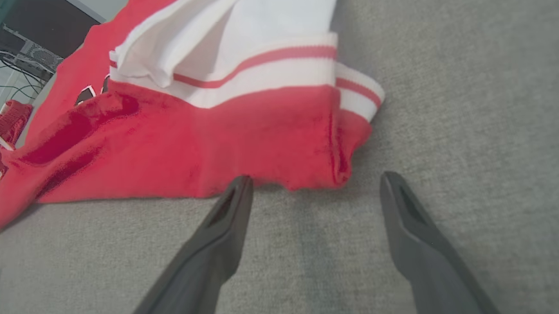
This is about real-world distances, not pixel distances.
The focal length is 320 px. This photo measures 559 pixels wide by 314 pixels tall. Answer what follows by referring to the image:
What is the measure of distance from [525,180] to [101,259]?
0.680 ft

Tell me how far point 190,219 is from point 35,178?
209mm

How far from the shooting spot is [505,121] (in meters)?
0.08

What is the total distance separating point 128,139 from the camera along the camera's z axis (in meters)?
0.20

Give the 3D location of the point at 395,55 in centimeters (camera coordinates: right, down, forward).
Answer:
(4.1, -3.6, 10.7)

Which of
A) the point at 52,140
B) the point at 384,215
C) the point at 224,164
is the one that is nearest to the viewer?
the point at 384,215

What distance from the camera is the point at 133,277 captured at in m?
0.17

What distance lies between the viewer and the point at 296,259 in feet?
0.36

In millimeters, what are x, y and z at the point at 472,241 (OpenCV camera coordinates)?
(50, 22, 81)

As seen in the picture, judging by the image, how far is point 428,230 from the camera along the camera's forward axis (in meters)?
0.08

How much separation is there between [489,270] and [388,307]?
2.9cm

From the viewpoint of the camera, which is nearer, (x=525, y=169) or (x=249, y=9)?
(x=525, y=169)

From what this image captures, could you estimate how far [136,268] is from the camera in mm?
171

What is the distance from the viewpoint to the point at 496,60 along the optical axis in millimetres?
86

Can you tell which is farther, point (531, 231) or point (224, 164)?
point (224, 164)

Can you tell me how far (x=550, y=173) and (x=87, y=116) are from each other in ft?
0.81

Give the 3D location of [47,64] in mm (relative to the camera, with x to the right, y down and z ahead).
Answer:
(-840, -337, 1201)

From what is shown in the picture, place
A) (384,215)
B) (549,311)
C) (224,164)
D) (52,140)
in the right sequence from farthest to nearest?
(52,140), (224,164), (384,215), (549,311)

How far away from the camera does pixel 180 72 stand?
0.15m

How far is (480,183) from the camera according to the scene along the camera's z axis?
0.269 ft

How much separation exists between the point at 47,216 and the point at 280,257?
23.4 centimetres

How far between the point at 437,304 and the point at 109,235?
184mm

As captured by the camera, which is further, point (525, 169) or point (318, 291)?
point (318, 291)
